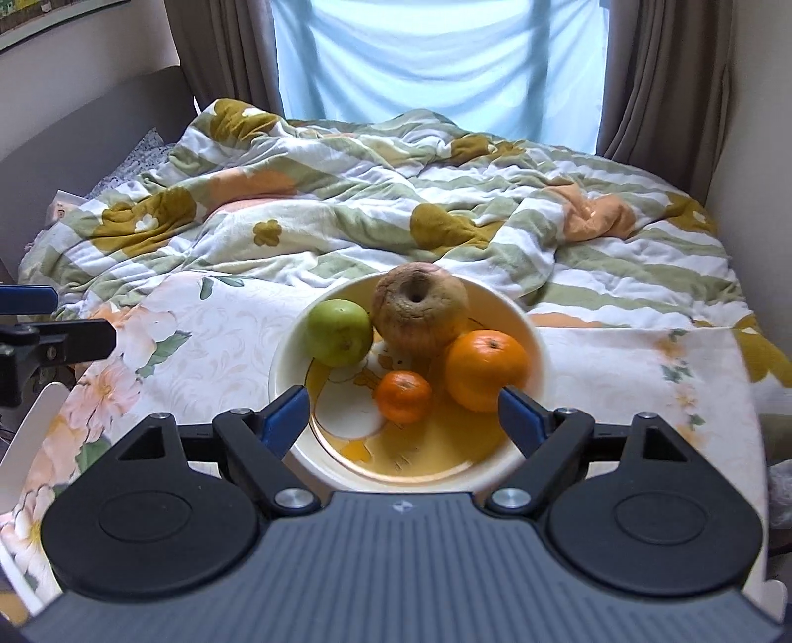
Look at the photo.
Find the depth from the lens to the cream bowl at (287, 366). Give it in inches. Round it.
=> Approximately 10 in.
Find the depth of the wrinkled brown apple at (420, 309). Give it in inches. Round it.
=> Approximately 10 in.
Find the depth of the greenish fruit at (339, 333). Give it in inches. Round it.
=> Approximately 10 in.
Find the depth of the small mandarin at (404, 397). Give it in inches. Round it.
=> Approximately 9 in.
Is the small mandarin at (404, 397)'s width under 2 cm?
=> No.
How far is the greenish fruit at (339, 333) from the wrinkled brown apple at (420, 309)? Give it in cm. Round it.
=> Approximately 6 cm.
